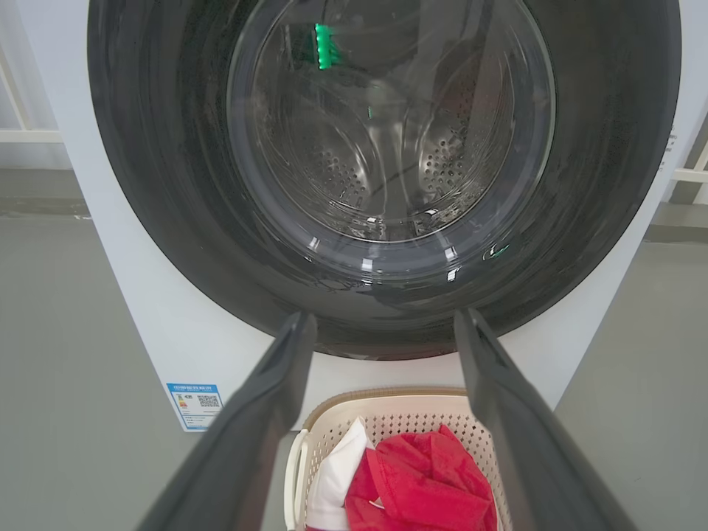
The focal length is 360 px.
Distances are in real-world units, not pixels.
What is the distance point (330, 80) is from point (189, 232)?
199 millimetres

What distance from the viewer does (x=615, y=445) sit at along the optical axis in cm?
59.3

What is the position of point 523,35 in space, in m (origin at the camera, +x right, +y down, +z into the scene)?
(0.151, -0.206, 0.304)

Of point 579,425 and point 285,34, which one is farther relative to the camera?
point 579,425

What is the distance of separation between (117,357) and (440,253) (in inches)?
24.47

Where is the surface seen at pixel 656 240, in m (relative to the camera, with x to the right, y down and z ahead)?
(1.203, -0.106, 1.273)

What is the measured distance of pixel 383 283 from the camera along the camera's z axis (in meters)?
0.431

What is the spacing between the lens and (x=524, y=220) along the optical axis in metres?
0.388

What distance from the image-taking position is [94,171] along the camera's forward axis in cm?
35.7

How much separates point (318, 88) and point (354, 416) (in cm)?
41.9

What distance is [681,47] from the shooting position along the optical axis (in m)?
0.246

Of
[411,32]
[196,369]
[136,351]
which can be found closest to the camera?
[411,32]

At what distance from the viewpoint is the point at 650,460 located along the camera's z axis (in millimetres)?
569

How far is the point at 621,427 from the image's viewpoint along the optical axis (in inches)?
24.60

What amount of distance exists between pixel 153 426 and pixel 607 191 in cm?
70.3

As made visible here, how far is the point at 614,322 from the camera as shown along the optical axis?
891 millimetres

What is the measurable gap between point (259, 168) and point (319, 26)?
142 millimetres

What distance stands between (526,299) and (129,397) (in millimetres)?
642

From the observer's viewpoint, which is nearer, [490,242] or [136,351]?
[490,242]

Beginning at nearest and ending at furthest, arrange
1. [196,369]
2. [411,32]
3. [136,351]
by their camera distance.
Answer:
1. [411,32]
2. [196,369]
3. [136,351]

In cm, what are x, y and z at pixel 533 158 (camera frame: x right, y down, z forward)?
(19.0, -11.4, 36.2)

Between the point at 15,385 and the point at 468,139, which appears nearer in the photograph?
the point at 468,139

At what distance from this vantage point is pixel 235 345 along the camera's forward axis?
0.481 m
